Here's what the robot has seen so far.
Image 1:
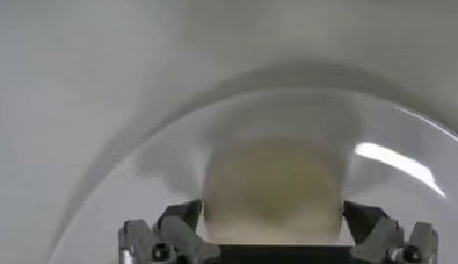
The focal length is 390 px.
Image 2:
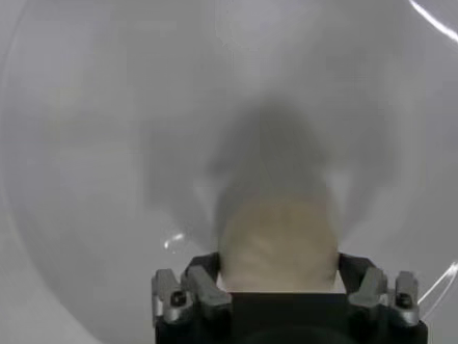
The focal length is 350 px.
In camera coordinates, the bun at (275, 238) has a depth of 8.9 inches.
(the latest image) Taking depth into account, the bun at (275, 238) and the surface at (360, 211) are 2.7 inches apart.
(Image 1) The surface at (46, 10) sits 10.5 inches from the camera.
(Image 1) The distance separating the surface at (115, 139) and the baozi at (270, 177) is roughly 4.1 inches.
